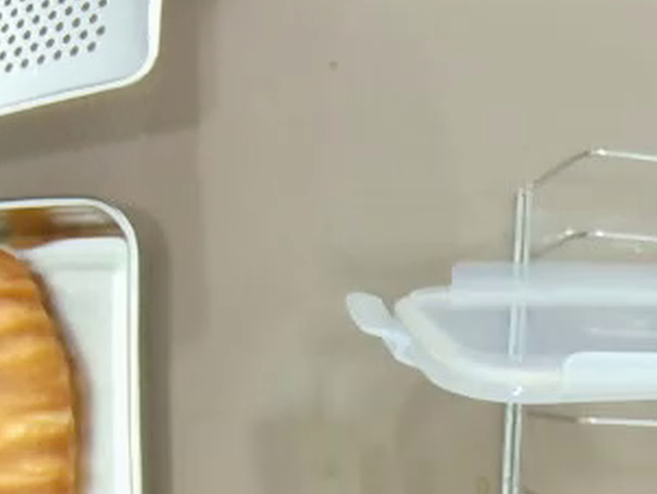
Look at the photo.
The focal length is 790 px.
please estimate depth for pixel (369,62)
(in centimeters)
Roughly 42.3 centimeters

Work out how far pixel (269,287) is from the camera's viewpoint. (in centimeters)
Roughly 40.4 centimeters

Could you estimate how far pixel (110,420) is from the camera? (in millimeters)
Roughly 395 millimeters

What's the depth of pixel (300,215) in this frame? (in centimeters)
Roughly 41.0 centimeters

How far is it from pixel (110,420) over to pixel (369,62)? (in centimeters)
Roughly 23.2 centimeters

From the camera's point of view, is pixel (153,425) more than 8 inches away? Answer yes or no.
Yes

